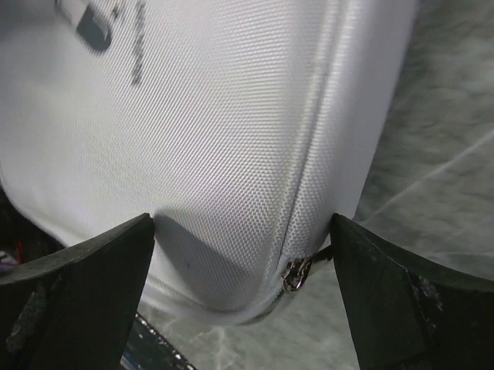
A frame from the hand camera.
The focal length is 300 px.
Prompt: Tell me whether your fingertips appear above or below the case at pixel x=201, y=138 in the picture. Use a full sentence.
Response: The fingertips appear below the case at pixel x=201, y=138 in the picture.

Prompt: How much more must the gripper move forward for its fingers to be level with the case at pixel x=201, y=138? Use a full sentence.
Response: Measured along the approach axis, the fingertips are short of the case at pixel x=201, y=138 by 1.6 centimeters.

